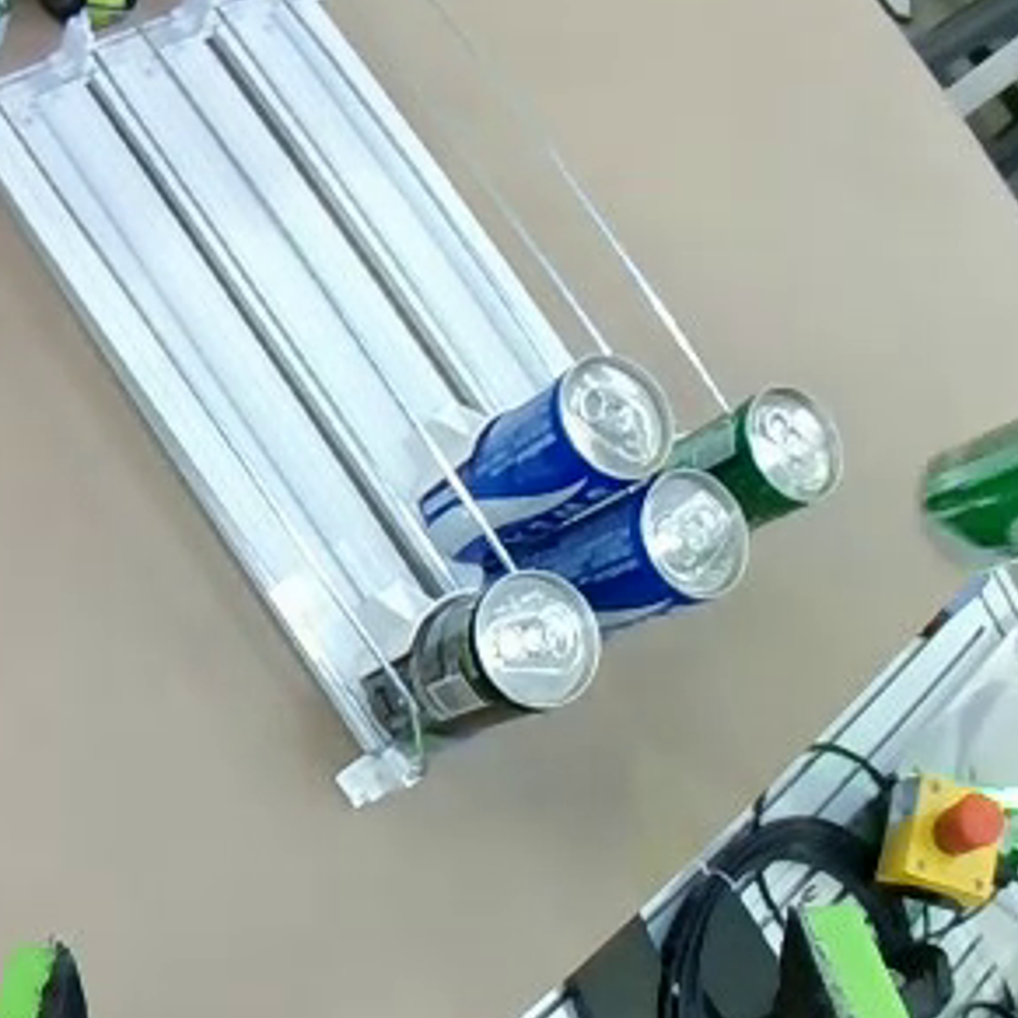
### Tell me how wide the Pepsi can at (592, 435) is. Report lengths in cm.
I'd estimate 4.9 cm.

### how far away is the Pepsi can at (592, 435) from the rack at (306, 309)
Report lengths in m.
Just about 0.183 m.

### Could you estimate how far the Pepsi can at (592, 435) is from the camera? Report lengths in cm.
Depth: 47.1 cm.

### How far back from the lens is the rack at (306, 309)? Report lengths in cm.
I'd estimate 59.5 cm.

